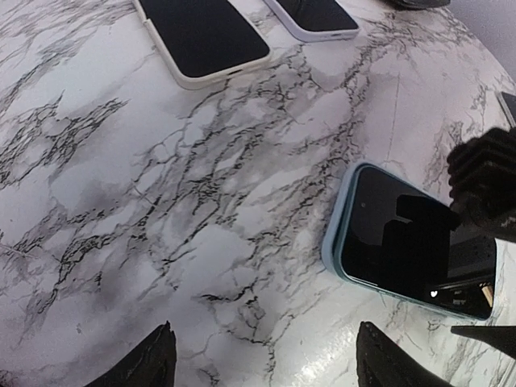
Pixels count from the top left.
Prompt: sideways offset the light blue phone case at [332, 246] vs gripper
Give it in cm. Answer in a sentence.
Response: The horizontal offset in the image from the tool tip to the light blue phone case is 3.7 cm right.

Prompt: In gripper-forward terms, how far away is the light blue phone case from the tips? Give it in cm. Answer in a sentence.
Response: The light blue phone case lies ahead of the gripper tips, along the gripper axis, by 5.9 cm.

